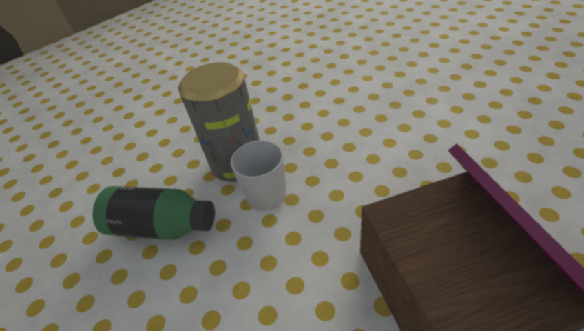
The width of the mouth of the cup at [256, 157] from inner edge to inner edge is 5.0 centimetres.
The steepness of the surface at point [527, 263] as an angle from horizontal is 0°.
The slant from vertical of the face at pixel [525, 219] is 54°.
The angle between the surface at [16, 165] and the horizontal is 0°.
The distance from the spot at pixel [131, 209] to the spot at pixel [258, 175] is 13.5 centimetres.
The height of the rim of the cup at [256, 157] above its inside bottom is 5.5 centimetres.
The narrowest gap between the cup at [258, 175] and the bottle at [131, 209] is 3.2 centimetres.
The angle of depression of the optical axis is 45°.
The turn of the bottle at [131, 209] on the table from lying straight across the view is 9°.
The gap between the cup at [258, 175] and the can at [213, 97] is 0.7 centimetres.
